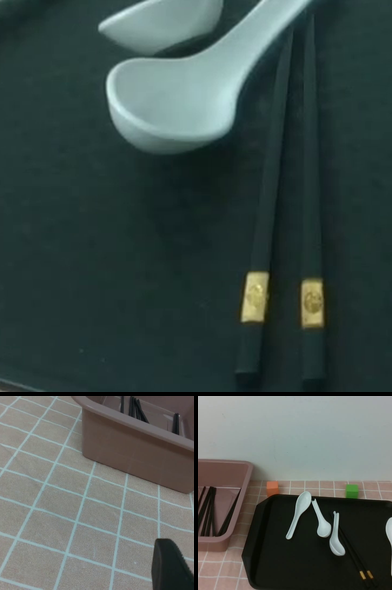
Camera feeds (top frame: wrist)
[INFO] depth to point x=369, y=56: 413 mm
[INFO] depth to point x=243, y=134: 384 mm
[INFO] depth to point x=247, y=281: 321 mm
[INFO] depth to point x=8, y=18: 463 mm
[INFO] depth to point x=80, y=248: 348 mm
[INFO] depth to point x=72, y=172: 380 mm
